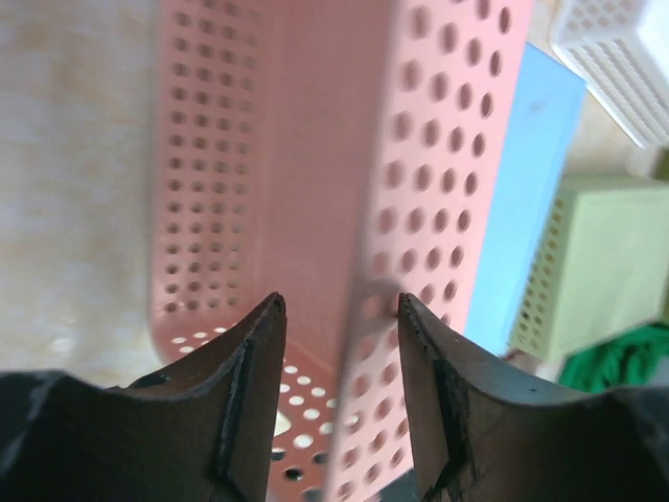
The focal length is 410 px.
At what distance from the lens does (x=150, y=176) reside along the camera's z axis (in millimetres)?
273

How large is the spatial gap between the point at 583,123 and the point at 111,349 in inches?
22.35

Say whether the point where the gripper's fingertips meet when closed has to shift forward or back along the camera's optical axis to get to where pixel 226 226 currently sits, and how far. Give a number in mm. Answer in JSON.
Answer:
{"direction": "forward", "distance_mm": 119}

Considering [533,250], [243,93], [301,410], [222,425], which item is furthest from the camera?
[533,250]

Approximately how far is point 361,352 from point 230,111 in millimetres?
175

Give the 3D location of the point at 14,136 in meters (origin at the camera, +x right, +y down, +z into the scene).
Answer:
(-0.187, -0.066, 0.231)

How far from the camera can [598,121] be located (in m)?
0.524

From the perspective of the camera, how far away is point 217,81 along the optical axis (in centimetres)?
24.0

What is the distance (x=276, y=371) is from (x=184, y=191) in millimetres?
159

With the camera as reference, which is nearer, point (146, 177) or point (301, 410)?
point (301, 410)

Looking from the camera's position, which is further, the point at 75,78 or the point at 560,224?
the point at 560,224

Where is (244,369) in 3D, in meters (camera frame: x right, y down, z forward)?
(-0.021, 0.025, 0.088)

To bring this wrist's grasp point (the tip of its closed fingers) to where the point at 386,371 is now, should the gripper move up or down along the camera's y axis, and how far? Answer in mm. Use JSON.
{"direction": "down", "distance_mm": 28}

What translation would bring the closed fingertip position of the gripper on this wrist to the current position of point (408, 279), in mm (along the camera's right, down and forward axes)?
(25, -9, 4)

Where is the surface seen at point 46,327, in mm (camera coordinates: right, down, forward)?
(-193, 50, 265)

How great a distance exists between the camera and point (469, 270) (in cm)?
17.7

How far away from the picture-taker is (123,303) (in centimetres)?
28.6

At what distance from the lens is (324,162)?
8.93 inches

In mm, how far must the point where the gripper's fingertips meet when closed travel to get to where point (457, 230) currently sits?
56

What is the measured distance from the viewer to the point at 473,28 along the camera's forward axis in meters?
0.140

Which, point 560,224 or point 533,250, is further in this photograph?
point 560,224

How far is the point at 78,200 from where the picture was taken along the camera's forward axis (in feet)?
0.839

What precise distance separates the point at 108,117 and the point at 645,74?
0.522m

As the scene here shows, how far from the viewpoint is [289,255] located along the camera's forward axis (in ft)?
0.856

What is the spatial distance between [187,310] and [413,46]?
21.6cm

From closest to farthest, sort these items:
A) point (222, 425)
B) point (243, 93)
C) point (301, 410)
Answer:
point (222, 425)
point (301, 410)
point (243, 93)

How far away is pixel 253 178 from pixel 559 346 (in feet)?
1.272
